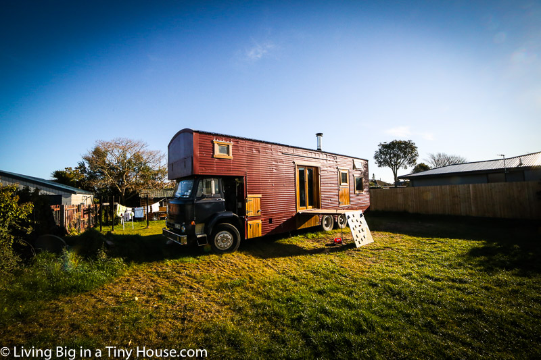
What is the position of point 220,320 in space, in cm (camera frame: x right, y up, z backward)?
(-84, -237, -360)

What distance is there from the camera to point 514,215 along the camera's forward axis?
39.3ft

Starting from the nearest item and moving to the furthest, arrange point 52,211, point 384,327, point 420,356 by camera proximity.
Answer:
1. point 420,356
2. point 384,327
3. point 52,211

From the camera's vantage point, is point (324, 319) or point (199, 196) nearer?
point (324, 319)

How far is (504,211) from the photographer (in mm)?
12289

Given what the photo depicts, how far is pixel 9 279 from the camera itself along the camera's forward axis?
177 inches

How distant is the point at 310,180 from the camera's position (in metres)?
10.9

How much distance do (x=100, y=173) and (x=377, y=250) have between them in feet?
98.7

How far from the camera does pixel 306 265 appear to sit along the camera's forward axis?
622 cm

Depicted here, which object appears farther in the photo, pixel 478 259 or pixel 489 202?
pixel 489 202

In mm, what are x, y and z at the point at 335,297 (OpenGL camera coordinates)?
(1264, -2302, -4191)

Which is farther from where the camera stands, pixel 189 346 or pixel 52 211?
pixel 52 211

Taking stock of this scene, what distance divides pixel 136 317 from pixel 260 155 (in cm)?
635

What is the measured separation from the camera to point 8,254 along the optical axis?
16.0 ft

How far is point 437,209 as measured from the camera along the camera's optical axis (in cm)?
1503

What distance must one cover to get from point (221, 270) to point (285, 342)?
331 centimetres

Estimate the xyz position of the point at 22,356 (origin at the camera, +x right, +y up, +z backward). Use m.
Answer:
(-3.27, -2.34, -2.82)

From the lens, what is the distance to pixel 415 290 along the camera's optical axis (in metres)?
4.39

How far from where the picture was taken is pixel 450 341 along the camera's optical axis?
294 cm

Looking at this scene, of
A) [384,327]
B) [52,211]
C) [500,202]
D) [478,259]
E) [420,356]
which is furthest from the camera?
[500,202]

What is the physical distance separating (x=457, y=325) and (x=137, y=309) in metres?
5.34

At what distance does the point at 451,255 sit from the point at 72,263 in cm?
1062

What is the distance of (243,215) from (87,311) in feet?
16.0
